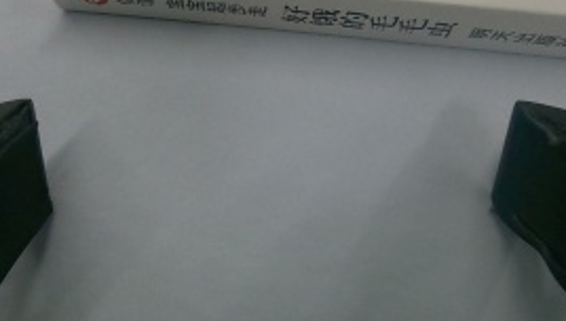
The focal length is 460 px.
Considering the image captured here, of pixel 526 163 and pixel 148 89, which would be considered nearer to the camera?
pixel 526 163

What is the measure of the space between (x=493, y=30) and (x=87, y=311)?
11.0 cm

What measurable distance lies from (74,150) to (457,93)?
0.09m

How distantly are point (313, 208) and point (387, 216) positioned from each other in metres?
0.02

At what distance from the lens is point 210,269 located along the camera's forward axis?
9.5cm

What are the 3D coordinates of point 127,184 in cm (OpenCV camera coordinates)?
(-3.4, 0.5, 9.9)

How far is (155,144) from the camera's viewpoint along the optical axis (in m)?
0.10

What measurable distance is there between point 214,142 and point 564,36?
0.287 ft

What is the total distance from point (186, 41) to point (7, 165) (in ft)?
0.18

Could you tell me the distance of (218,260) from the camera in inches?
3.78

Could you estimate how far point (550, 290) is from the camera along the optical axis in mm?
93

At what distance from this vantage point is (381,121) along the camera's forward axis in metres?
0.11

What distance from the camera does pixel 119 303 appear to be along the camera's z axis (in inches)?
3.58

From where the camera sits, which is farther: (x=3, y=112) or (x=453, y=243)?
(x=453, y=243)

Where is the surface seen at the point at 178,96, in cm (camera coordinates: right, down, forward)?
(-2.5, -1.5, 10.7)

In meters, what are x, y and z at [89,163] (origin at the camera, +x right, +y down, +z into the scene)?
(-0.043, 0.001, 0.099)

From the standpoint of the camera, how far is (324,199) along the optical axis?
10.3 cm

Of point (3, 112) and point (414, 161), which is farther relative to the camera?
point (414, 161)

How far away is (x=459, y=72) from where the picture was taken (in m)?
0.12

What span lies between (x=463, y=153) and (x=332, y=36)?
0.04 meters

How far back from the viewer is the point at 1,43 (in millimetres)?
107
